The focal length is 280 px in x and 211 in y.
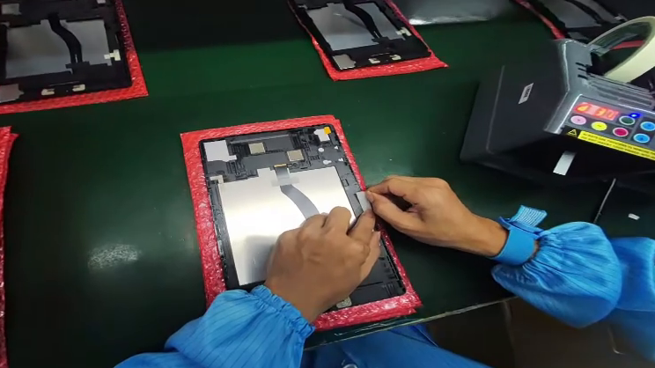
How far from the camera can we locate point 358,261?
0.238 m

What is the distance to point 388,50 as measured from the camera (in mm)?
430

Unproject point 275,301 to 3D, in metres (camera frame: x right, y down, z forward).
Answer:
(-0.043, 0.119, 0.220)

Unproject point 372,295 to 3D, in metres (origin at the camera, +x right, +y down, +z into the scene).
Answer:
(0.038, 0.137, 0.284)

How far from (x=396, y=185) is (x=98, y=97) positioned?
0.390m

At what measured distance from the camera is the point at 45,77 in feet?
0.938

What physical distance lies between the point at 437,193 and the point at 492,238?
0.225 ft

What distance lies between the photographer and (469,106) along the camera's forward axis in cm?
41.7

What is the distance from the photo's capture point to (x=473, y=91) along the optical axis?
430 mm

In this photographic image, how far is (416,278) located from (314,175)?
0.191m

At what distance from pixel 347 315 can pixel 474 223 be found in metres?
0.161

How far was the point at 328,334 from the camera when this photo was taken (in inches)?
10.99

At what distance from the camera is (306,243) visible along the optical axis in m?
0.238

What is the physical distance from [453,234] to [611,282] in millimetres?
101

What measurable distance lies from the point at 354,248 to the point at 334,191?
99 millimetres

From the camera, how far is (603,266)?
24.6 cm

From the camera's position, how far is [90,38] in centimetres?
32.0

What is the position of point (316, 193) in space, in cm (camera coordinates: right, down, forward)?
(-1.5, 1.3, 30.8)
